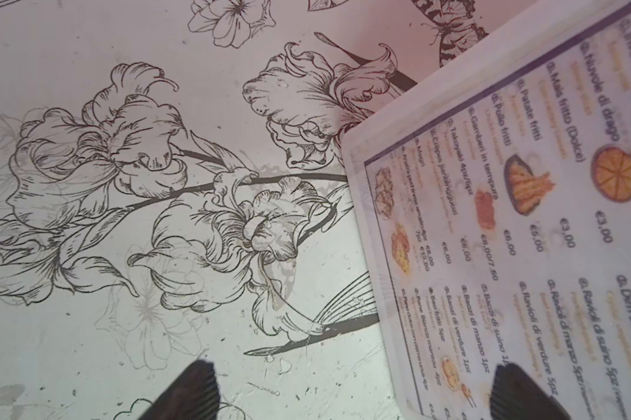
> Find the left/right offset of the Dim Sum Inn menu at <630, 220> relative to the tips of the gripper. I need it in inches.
right 3.3 inches
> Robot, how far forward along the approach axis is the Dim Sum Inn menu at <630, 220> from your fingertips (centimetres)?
about 3.7 centimetres
